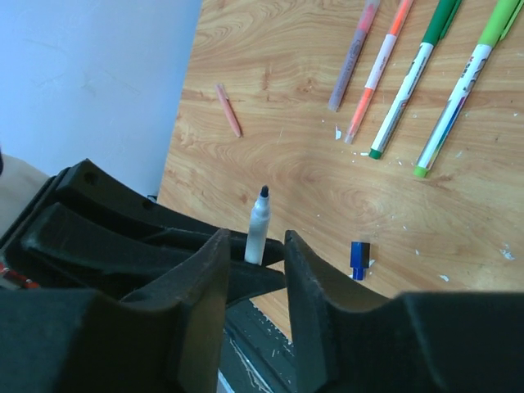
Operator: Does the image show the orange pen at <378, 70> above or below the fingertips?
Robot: Above.
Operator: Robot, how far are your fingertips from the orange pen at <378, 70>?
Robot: 22.3cm.
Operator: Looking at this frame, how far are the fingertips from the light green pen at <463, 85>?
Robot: 19.7cm.
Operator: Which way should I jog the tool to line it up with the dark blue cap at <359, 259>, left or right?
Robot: Right.
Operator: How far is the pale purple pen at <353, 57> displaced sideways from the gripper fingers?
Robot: Right: 9.9cm.
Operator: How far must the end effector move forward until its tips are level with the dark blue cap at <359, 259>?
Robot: 5.3cm.
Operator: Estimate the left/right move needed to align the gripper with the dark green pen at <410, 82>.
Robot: Right: 13.0cm.
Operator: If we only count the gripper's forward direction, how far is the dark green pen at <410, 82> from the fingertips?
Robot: 15.7cm.
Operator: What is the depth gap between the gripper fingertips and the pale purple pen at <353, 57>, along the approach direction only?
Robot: 22.4cm.
